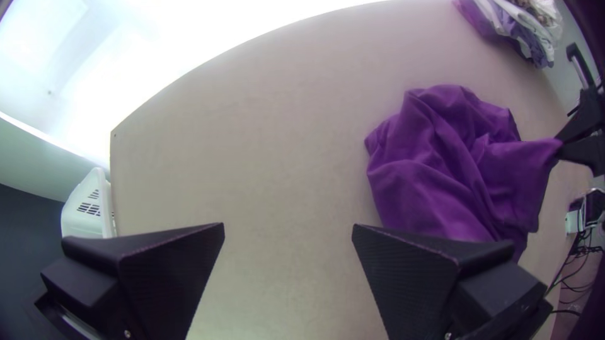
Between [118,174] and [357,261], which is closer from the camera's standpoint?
[357,261]

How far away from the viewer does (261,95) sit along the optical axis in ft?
1.080

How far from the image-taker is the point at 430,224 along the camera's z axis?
177 mm

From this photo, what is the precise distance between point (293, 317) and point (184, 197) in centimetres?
23.8

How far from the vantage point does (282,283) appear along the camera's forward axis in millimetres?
256

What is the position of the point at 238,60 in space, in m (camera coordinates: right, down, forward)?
(-0.091, -0.215, 0.361)

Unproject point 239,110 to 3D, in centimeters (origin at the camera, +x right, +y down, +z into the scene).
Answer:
(-7.5, -10.2, 33.0)

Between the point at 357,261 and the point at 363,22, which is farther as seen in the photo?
the point at 363,22

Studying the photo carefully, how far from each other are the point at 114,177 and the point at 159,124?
0.163 meters

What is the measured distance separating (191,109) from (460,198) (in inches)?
16.65

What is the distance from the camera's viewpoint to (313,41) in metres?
0.342

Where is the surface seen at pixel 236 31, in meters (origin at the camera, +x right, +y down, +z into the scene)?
(-0.145, -0.407, 0.508)

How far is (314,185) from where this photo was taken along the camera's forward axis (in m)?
0.280

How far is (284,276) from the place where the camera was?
0.846 ft

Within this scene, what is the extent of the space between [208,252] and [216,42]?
0.622 meters

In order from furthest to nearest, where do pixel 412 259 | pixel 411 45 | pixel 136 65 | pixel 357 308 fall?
pixel 136 65 → pixel 411 45 → pixel 357 308 → pixel 412 259

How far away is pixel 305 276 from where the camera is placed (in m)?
0.253

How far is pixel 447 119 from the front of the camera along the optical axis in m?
0.197

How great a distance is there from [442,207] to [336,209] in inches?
5.18

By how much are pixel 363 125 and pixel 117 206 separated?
0.478m

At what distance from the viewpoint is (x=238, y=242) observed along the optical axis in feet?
0.918

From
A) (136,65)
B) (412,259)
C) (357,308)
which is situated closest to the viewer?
(412,259)

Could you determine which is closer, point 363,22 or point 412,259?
point 412,259
